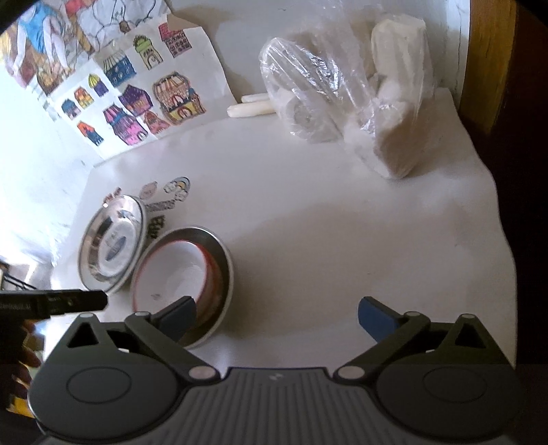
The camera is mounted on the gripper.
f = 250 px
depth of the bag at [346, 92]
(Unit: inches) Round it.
Approximately 8 inches.
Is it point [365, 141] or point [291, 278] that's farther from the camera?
That would be point [291, 278].
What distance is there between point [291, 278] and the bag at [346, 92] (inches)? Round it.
That's roughly 8 inches.
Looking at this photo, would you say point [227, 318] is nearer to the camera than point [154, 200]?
Yes
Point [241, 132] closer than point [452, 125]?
No
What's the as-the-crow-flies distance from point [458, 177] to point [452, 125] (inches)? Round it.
4 inches
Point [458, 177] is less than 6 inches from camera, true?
No
